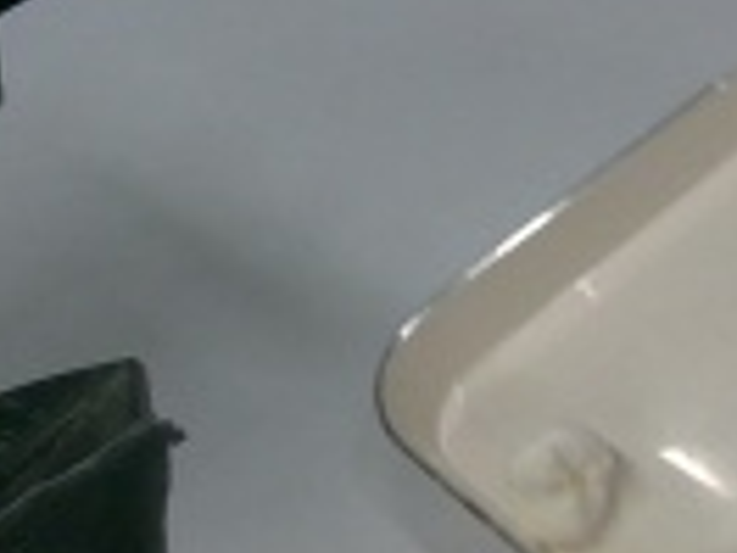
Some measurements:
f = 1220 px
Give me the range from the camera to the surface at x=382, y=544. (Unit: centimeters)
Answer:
Approx. 25.8 cm
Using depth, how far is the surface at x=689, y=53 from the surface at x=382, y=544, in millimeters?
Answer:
Approx. 177 mm
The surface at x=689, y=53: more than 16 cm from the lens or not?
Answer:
Yes
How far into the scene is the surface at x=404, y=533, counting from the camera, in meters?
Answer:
Approx. 0.259 m
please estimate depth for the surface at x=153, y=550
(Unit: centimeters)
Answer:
Approx. 8.7 cm
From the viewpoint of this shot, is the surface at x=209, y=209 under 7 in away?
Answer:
No
